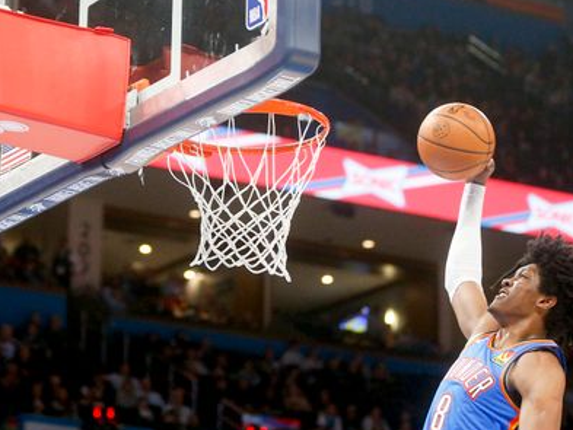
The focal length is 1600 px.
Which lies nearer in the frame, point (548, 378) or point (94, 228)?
point (548, 378)

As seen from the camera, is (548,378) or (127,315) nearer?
(548,378)

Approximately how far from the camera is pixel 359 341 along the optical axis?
76.0 feet

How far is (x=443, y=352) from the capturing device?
23.8 metres

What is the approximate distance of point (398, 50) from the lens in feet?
80.8

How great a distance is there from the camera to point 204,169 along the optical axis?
6968mm

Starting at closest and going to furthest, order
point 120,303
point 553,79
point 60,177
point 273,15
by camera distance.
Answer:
point 273,15 → point 60,177 → point 120,303 → point 553,79

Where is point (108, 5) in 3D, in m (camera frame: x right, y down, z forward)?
(-0.70, -0.83, 6.26)

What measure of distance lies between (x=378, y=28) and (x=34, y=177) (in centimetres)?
1881

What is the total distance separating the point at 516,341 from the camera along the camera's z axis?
4.64m

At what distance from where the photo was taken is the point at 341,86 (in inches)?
878

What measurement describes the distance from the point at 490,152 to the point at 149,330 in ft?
52.5

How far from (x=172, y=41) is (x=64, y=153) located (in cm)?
64

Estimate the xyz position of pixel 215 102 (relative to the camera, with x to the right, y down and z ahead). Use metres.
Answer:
(-0.25, -0.39, 5.53)

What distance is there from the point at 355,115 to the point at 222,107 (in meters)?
16.5

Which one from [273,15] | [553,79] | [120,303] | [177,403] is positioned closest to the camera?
[273,15]

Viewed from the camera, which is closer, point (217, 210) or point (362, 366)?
point (217, 210)

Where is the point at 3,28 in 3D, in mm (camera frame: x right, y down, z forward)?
(-1026, -677, 5754)

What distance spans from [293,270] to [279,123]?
18.4 metres

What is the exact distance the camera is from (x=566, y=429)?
21641mm

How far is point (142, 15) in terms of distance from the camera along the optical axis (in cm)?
608

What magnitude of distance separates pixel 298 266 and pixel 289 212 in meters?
19.2

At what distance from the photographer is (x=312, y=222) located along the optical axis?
23.4 metres
